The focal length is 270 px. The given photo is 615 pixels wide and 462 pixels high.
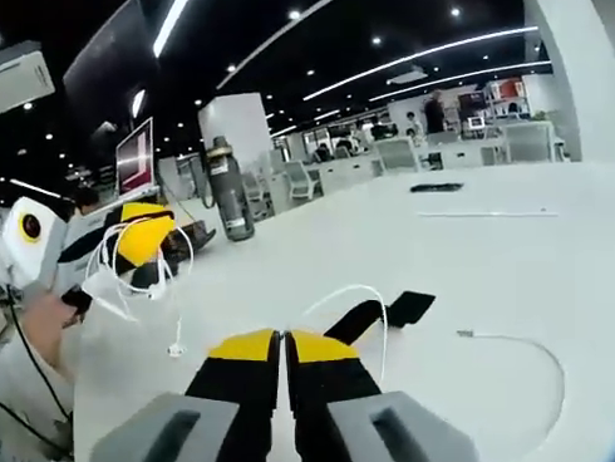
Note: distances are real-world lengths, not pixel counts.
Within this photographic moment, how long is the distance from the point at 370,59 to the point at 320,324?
5146mm

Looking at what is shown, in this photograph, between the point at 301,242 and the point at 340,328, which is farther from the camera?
the point at 301,242

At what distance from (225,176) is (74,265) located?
439 millimetres

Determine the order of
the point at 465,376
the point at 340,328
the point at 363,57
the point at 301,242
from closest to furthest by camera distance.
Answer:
the point at 465,376 → the point at 340,328 → the point at 301,242 → the point at 363,57

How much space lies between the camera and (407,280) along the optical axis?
0.271 m

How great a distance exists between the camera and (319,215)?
68.0 cm

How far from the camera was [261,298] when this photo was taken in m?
0.308

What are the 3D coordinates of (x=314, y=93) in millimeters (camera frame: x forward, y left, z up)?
(4925, -191, 2805)

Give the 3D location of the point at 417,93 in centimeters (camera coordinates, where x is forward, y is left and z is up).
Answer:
(472.4, -239.3, 283.9)

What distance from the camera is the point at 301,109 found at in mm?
5167

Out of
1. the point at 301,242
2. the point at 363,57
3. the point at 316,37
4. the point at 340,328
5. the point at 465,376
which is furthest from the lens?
the point at 363,57

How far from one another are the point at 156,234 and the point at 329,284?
200 mm

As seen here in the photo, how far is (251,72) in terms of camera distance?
155.12 inches

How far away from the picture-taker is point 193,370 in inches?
7.49

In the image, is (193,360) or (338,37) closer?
(193,360)

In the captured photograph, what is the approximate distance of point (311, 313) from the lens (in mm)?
256

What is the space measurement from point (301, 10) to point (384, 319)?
3.451 metres

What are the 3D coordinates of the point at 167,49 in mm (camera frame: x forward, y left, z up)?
(2454, 1741, 2325)

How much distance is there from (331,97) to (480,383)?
18.757 ft

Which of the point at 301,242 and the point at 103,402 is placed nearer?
the point at 103,402

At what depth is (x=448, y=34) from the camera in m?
2.972

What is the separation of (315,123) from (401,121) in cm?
184.0

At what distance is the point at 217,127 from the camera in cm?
427.0
